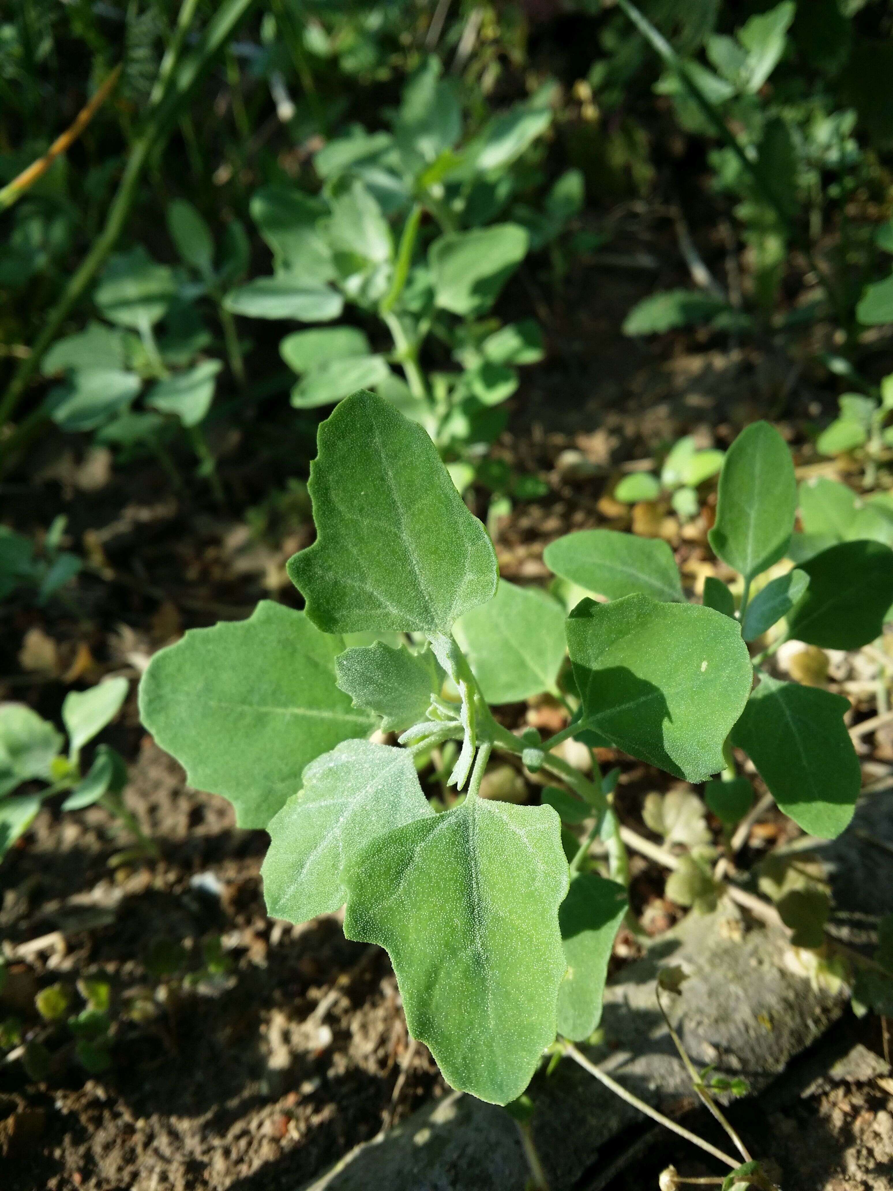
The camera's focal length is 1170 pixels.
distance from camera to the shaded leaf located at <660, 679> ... 0.171 m.
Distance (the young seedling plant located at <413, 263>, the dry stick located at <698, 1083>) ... 0.227 m.
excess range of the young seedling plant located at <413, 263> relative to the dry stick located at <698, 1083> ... 0.139 m.
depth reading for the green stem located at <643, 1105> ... 0.189 m.
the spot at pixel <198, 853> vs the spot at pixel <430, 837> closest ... The spot at pixel <430, 837>.
